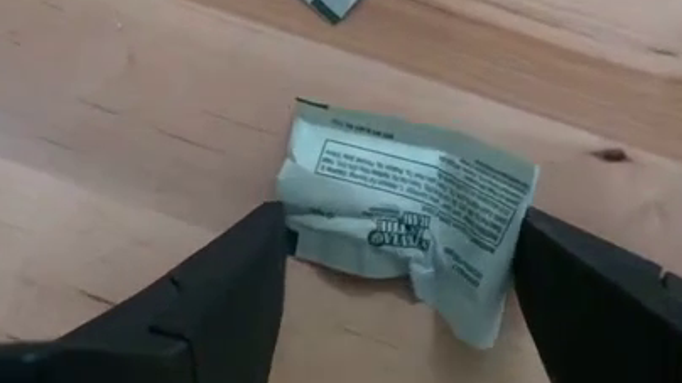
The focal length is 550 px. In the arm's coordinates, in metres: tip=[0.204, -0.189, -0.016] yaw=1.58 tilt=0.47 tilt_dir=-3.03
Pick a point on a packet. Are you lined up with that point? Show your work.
Packet: at (405, 198)
Where the gripper would land: (406, 224)
Error right in the image ≈ 0.000 m
Error up in the image ≈ 0.006 m
Image right, in the arm's axes = (cos(yaw), sin(yaw)) = (cos(1.58), sin(1.58)) = (-0.009, 1.000)
Image up, in the arm's axes = (-sin(yaw), cos(yaw)) = (-1.000, -0.009)
Move = error right × image right + error up × image up = 0.000 × (-0.009, 1.000) + 0.006 × (-1.000, -0.009) = (-0.006, 0.000) m
Target = tip + move = (0.204, -0.189) + (-0.006, 0.000) = (0.198, -0.189) m
Length of the move = √((-0.006)² + 0.000²) = 0.006 m
Lined up (within 0.02 m)? 0.006 < 0.02, so yes
